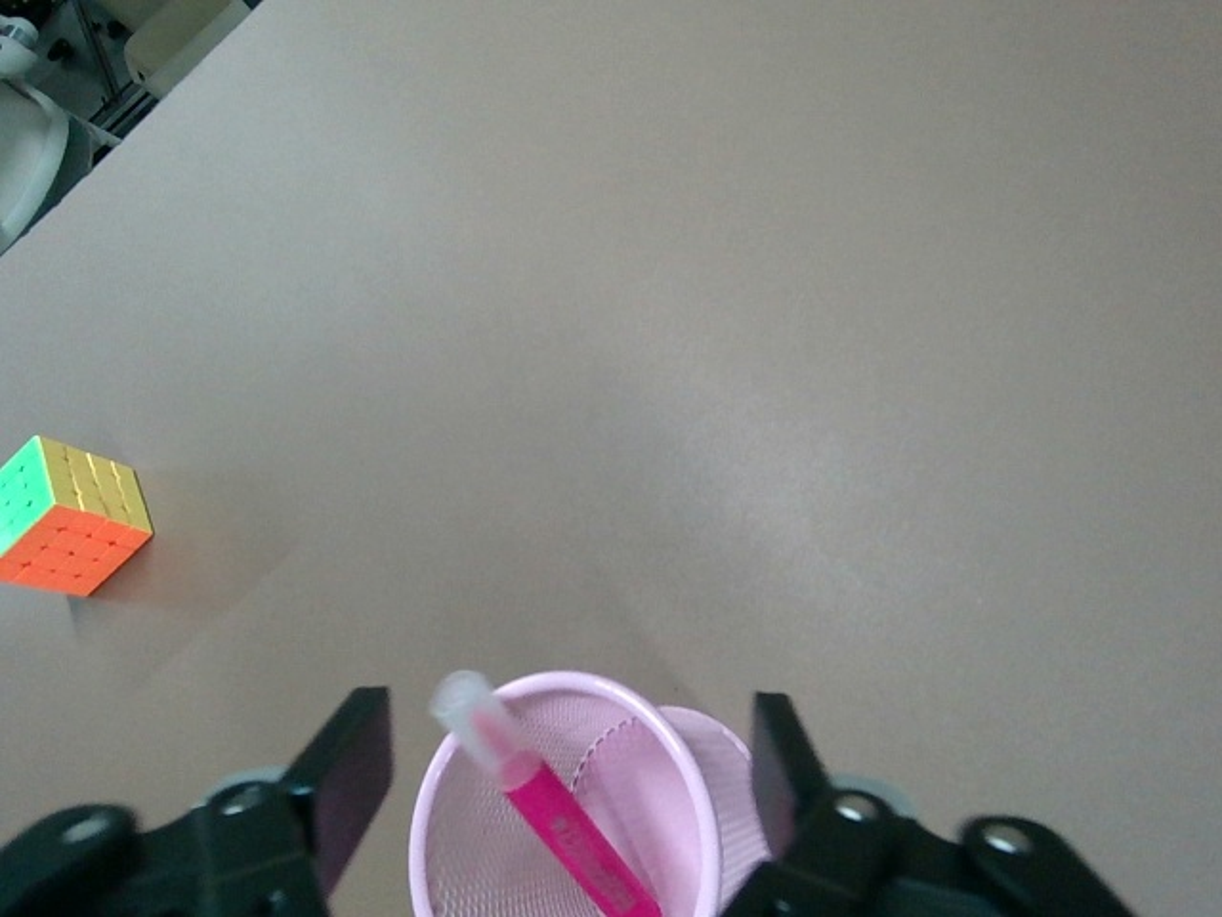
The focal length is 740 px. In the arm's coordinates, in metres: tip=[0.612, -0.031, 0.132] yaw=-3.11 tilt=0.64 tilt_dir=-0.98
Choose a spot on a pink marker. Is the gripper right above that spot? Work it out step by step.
Pink marker: at (464, 705)
Where the gripper would land: (721, 772)
Offset right in the picture ≈ -0.041 m
Offset up in the picture ≈ 0.014 m
Picture right, in the arm's axes = (cos(yaw), sin(yaw)) = (cos(-3.11), sin(-3.11)) = (-1.000, -0.032)
Picture up, in the arm's axes = (-sin(yaw), cos(yaw)) = (0.032, -1.000)
Move = offset right × picture right + offset up × picture up = -0.041 × (-1.000, -0.032) + 0.014 × (0.032, -1.000) = (0.041, -0.013) m
Target = tip + move = (0.612, -0.031) + (0.041, -0.013) = (0.653, -0.044) m
Distance to move = √(0.041² + (-0.013)²) = 0.043 m
Lined up (within 0.02 m)? 0.043 ≥ 0.02, so no
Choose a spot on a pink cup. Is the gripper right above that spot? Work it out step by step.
Pink cup: at (659, 778)
Where the gripper would land: (721, 772)
Offset right in the picture ≈ -0.023 m
Offset up in the picture ≈ -0.001 m
Picture right, in the arm's axes = (cos(yaw), sin(yaw)) = (cos(-3.11), sin(-3.11)) = (-1.000, -0.032)
Picture up, in the arm's axes = (-sin(yaw), cos(yaw)) = (0.032, -1.000)
Move = offset right × picture right + offset up × picture up = -0.023 × (-1.000, -0.032) + (-0.001) × (0.032, -1.000) = (0.023, 0.002) m
Target = tip + move = (0.612, -0.031) + (0.023, 0.002) = (0.635, -0.029) m
Distance to move = √(0.023² + 0.002²) = 0.023 m
Lined up (within 0.02 m)? 0.023 ≥ 0.02, so no
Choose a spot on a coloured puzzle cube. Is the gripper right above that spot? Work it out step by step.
Coloured puzzle cube: at (73, 516)
Where the gripper would land: (721, 772)
Offset right in the picture ≈ -0.339 m
Offset up in the picture ≈ 0.139 m
Picture right, in the arm's axes = (cos(yaw), sin(yaw)) = (cos(-3.11), sin(-3.11)) = (-1.000, -0.032)
Picture up, in the arm's axes = (-sin(yaw), cos(yaw)) = (0.032, -1.000)
Move = offset right × picture right + offset up × picture up = -0.339 × (-1.000, -0.032) + 0.139 × (0.032, -1.000) = (0.343, -0.128) m
Target = tip + move = (0.612, -0.031) + (0.343, -0.128) = (0.955, -0.159) m
Distance to move = √(0.343² + (-0.128)²) = 0.366 m
Lined up (within 0.02 m)? 0.366 ≥ 0.02, so no
